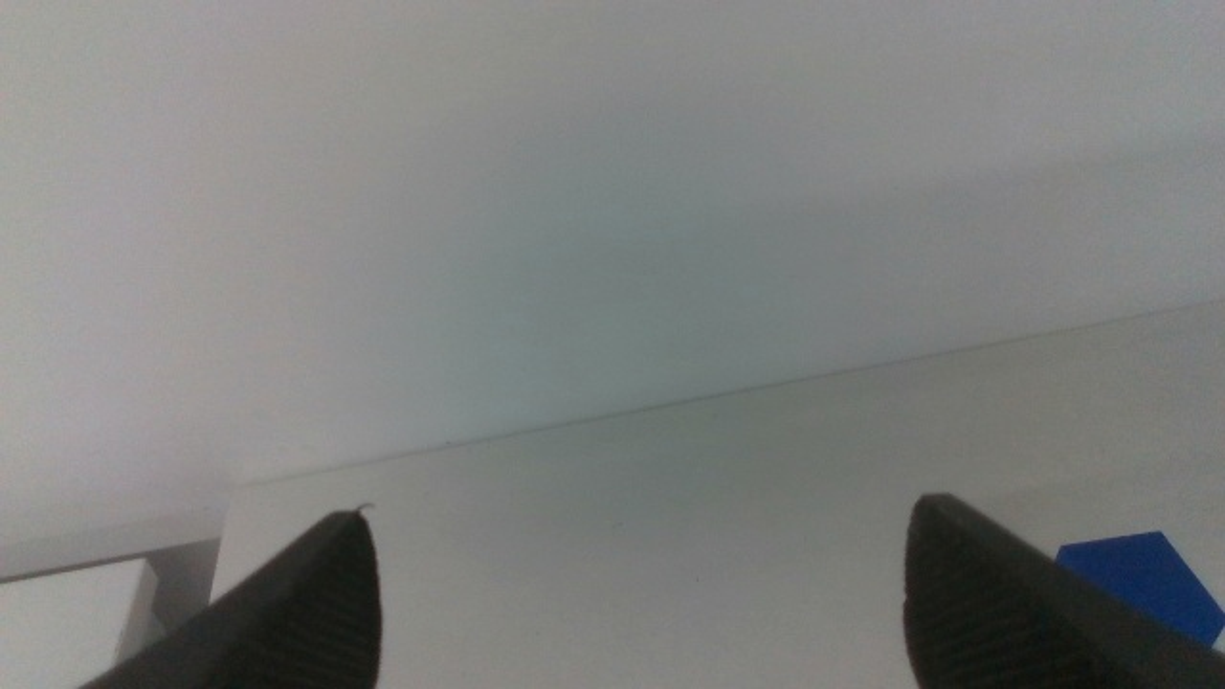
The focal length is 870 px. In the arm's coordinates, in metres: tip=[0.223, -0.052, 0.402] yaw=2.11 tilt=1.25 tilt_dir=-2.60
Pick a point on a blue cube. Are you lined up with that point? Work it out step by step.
Blue cube: pixel (1139, 578)
Spot straight below the gripper: below the picture
Error right in the picture ~ 0.235 m
Error up in the picture ~ 0.171 m
Picture right, in the arm's axes = (cos(yaw), sin(yaw)) = (cos(2.11), sin(2.11)) = (-0.513, 0.858)
Picture up, in the arm's axes = (-sin(yaw), cos(yaw)) = (-0.858, -0.513)
Move = error right * picture right + error up * picture up = 0.235 * (-0.513, 0.858) + 0.171 * (-0.858, -0.513) = (-0.267, 0.114) m
Target = tip + move = (0.223, -0.052) + (-0.267, 0.114) = (-0.044, 0.062) m
Distance to move = sqrt((-0.267)**2 + 0.114**2) = 0.290 m
Lined up (within 0.02 m)? 0.290 >= 0.02, so no
